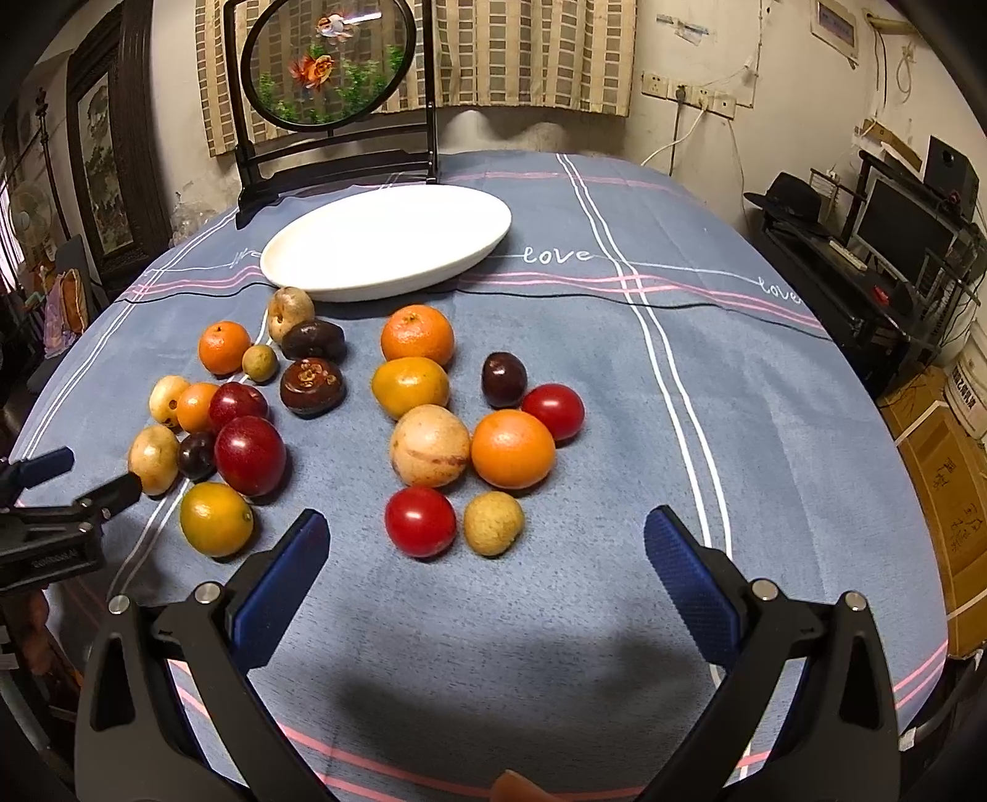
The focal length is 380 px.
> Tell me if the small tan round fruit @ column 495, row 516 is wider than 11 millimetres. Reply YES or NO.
YES
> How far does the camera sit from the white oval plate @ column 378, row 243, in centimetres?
37.0 centimetres
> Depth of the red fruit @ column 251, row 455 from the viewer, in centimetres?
15.9 centimetres
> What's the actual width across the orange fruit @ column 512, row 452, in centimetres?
3.8 centimetres
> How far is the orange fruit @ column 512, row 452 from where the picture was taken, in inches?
6.5 inches
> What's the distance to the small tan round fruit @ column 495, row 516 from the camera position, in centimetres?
15.2 centimetres
